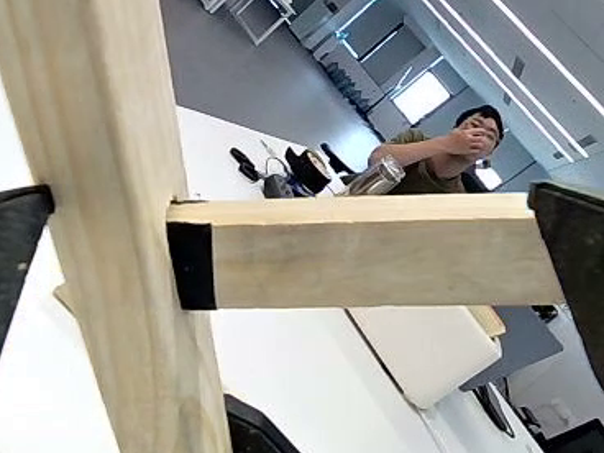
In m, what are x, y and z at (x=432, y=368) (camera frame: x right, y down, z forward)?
(0.190, 0.205, 0.730)

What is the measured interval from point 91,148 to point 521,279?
0.103m

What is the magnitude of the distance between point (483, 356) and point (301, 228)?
26.71 inches

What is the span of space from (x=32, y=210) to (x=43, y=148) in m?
0.012

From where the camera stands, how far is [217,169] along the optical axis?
711mm

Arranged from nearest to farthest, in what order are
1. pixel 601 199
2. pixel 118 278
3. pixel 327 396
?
1. pixel 601 199
2. pixel 118 278
3. pixel 327 396

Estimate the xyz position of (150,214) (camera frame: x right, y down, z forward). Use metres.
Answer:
(-0.031, -0.003, 0.105)

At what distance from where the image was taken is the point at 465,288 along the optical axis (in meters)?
0.126

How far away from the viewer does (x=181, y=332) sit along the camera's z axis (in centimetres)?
12.8

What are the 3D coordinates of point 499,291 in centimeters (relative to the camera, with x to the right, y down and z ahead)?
(5.1, 1.6, 12.6)

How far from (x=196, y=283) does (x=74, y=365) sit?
25.7 cm

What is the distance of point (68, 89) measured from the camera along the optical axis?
8.4 cm

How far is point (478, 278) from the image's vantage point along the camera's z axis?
0.125 m

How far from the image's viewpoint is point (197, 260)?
0.394 feet

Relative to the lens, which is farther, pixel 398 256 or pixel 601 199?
pixel 398 256

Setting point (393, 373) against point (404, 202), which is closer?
point (404, 202)

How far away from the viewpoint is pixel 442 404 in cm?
83.7

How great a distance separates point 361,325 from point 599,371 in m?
0.688

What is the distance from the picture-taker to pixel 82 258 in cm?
10.5

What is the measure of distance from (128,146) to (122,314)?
0.042 meters

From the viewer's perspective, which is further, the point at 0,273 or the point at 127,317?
the point at 127,317

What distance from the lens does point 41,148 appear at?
0.290ft

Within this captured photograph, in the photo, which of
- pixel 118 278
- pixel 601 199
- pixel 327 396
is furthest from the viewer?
pixel 327 396
